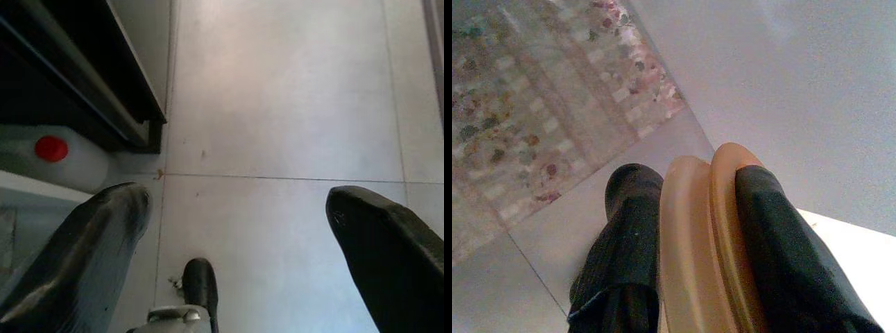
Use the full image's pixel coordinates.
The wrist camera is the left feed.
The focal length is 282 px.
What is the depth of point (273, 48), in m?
0.771
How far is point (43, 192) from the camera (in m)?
0.407
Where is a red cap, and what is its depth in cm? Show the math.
Location: (59, 156)
Edges: (48, 162), (54, 136)
Apparent span = √((54 - 48)² + (162 - 136)²) = 27 px
True span ≈ 4.4 cm
Depth = focal length × true span / apparent span = 282 × 4.4 / 27 = 46.0 cm
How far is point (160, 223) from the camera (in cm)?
67.7
